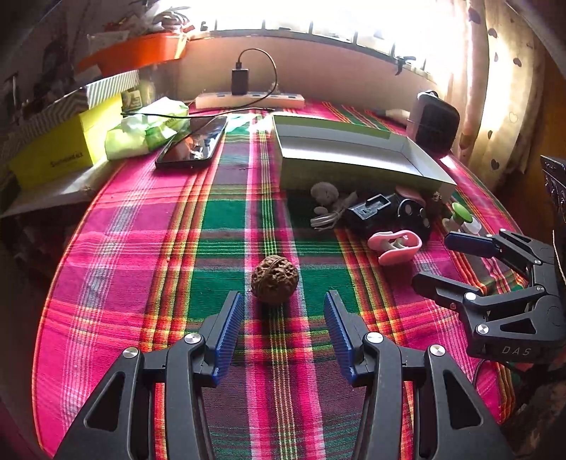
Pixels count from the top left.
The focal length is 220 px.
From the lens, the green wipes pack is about 0.22m away.
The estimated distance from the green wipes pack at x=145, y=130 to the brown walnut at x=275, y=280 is 0.27m.
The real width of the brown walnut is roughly 0.03m.
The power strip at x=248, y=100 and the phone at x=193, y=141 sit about 0.24m from each other.
